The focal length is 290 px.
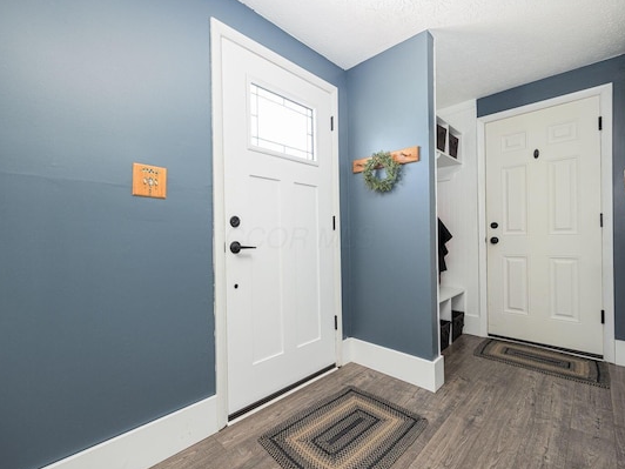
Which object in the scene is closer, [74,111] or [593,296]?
[74,111]

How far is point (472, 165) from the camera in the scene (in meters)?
3.03

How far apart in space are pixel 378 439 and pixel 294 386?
66cm

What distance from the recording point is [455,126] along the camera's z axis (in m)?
3.16

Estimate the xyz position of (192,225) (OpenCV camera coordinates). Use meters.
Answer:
(-0.63, -0.05, 1.46)

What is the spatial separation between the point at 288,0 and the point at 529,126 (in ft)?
7.96

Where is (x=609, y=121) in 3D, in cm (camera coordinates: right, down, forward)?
(235, -90, 241)

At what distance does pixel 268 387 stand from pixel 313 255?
3.03ft

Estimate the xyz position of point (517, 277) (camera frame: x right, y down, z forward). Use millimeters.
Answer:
(1946, 417, 2836)

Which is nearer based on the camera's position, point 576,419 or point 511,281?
point 576,419

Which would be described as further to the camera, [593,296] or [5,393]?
[593,296]

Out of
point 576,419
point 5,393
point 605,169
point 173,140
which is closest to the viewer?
point 5,393

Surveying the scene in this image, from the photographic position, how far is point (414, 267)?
2067 mm

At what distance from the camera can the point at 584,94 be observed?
98.8 inches

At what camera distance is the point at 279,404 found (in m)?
1.78

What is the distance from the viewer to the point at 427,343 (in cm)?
200

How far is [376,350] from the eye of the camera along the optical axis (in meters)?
2.26

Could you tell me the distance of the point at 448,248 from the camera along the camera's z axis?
321 centimetres

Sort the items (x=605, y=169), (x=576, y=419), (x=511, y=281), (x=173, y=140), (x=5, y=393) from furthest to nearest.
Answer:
(x=511, y=281), (x=605, y=169), (x=576, y=419), (x=173, y=140), (x=5, y=393)

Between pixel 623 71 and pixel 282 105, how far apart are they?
2.67 metres

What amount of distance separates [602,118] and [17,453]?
409cm

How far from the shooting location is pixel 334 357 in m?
2.27

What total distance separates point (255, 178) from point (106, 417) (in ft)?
4.55
